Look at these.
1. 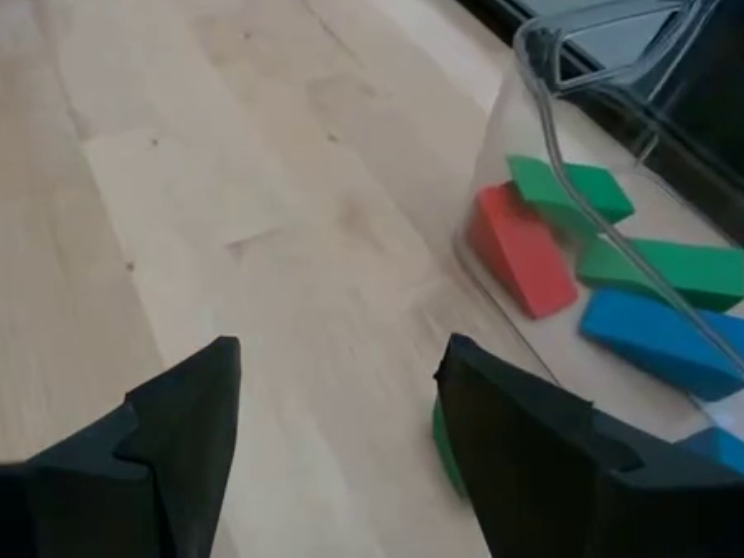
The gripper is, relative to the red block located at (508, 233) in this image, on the left.
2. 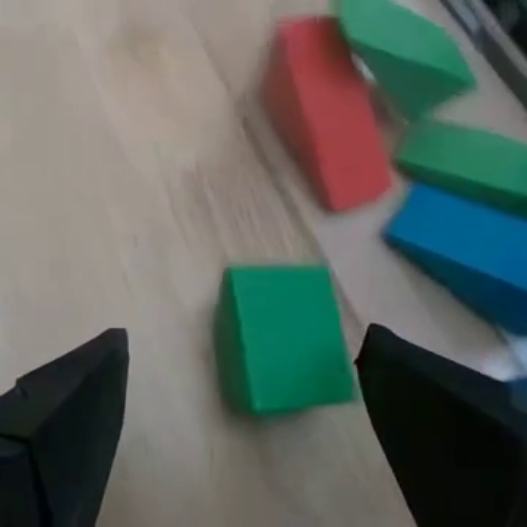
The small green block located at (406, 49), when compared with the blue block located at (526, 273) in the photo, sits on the left.
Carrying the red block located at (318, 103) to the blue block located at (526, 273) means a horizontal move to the right in the frame.
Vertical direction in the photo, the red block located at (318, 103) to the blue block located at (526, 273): down.
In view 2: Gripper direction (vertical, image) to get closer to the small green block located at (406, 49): up.
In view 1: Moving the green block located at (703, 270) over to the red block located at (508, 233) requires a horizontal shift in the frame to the left.
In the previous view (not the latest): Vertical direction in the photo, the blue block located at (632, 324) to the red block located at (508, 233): up.
